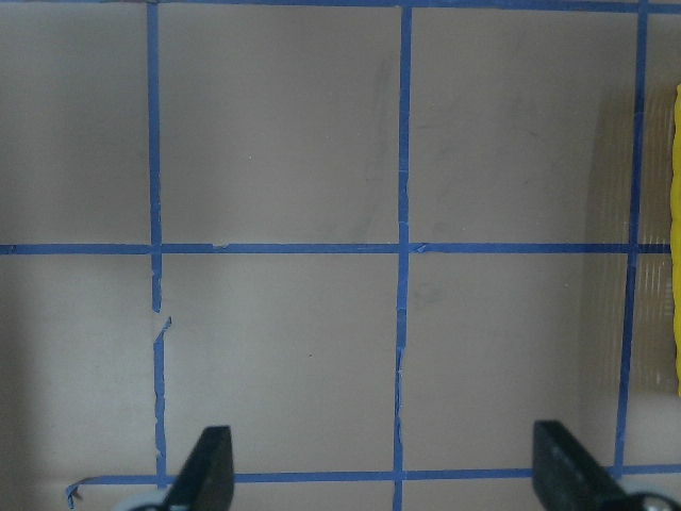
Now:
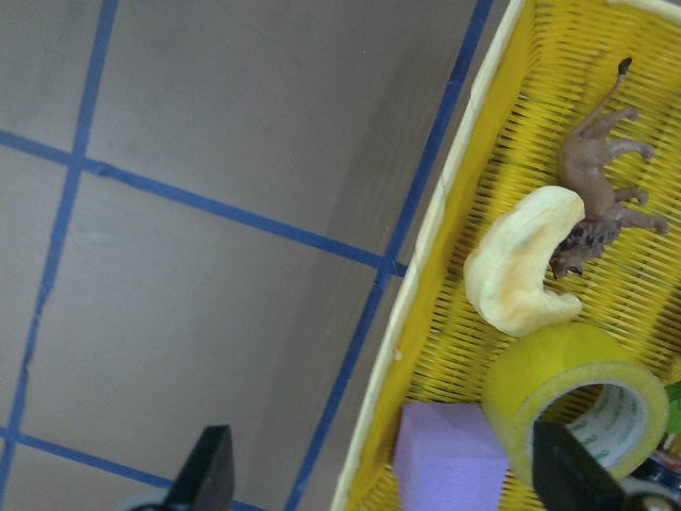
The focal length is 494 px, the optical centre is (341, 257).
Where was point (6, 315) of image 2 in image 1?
[375, 379]
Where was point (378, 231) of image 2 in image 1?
[621, 226]
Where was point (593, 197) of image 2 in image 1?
out of view
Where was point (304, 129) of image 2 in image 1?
[553, 174]
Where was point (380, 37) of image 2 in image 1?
[585, 100]
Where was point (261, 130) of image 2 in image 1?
[524, 185]
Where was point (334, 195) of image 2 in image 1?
[585, 211]
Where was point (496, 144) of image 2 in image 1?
out of view
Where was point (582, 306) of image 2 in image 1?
out of view
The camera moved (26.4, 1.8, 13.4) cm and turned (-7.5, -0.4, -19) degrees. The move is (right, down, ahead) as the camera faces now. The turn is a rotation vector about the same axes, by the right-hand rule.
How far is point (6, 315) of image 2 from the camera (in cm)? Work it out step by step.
In image 1: (375, 379)
Lens distortion: small
Corrected for the turn = (375, 379) rotated by (7.5, 0.4, 19) degrees = (347, 318)
Parallax in x = 347 - 6 = 341 px
Pixels from centre = 347 - 341 = 6 px
Depth = (focal length * move right - pixels from centre * move ahead) / parallax = (494 * 26.4 - 6 * 13.4) / 341 = (13041.6 - 80.4) / 341 = 12961.2 / 341 = 38.0 cm
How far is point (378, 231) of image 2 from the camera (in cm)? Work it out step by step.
In image 1: (621, 226)
Lens distortion: small
Corrected for the turn = (621, 226) rotated by (7.5, 0.4, 19) degrees = (632, 256)
Parallax in x = 632 - 378 = 254 px
Pixels from centre = 632 - 341 = 291 px
Depth = (focal length * move right - pixels from centre * move ahead) / parallax = (494 * 26.4 - 291 * 13.4) / 254 = (13041.6 - 3899.4) / 254 = 9142.2 / 254 = 36.0 cm
